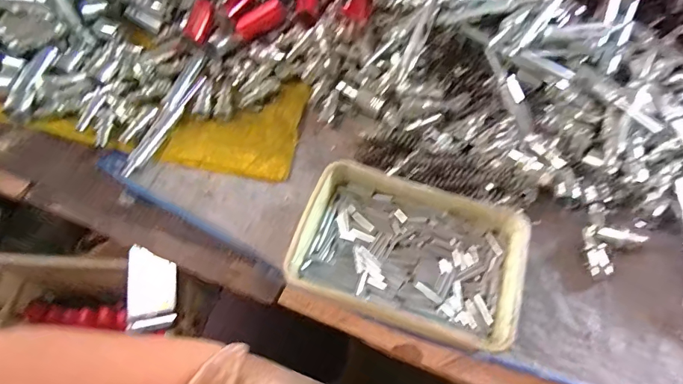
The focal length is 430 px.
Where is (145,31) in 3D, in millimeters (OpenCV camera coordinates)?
(-280, -230, 605)

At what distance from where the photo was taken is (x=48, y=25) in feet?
1.728

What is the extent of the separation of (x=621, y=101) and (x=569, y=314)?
0.232 meters

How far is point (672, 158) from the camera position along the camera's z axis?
0.454 metres

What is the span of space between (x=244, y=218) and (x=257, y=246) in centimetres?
3.4

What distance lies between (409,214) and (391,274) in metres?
0.069

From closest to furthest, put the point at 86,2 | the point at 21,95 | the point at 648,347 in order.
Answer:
1. the point at 648,347
2. the point at 21,95
3. the point at 86,2

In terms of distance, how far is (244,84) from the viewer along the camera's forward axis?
20.77 inches

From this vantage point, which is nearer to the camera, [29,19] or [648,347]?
[648,347]

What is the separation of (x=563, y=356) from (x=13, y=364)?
0.418 meters

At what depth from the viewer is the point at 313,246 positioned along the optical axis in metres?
0.412

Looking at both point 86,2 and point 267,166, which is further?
point 86,2

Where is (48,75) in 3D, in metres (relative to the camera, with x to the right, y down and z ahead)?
(-0.363, -0.145, 0.521)

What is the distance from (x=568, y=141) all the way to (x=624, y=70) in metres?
0.137

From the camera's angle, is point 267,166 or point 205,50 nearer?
point 267,166

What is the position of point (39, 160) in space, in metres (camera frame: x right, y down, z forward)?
(-0.341, -0.036, 0.475)

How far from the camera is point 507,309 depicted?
1.190 feet

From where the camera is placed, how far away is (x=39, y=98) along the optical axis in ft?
1.641

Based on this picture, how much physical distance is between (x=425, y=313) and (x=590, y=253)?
0.178 m

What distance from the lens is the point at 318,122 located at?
504mm

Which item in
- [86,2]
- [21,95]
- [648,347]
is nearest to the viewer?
[648,347]

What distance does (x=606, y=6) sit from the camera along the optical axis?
1.782 feet

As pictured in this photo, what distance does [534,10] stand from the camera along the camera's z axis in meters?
0.485
